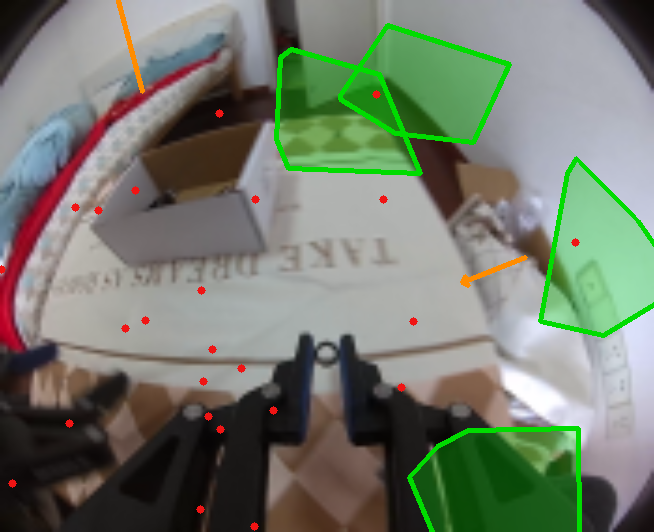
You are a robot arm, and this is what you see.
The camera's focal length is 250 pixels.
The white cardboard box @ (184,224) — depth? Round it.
I'd estimate 0.18 meters.

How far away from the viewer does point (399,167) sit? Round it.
It's 0.27 meters away.

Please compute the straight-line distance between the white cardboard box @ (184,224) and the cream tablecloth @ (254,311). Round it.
Roughly 0.09 meters.

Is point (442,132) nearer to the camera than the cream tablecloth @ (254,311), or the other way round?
The cream tablecloth @ (254,311) is the nearer one.

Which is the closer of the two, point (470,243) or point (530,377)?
Point (530,377), by the look of it.

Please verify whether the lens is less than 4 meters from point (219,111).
yes

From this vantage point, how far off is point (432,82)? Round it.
Around 0.94 meters.

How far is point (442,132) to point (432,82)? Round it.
It's about 0.31 meters.

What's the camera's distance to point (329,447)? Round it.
About 0.14 meters from the camera.

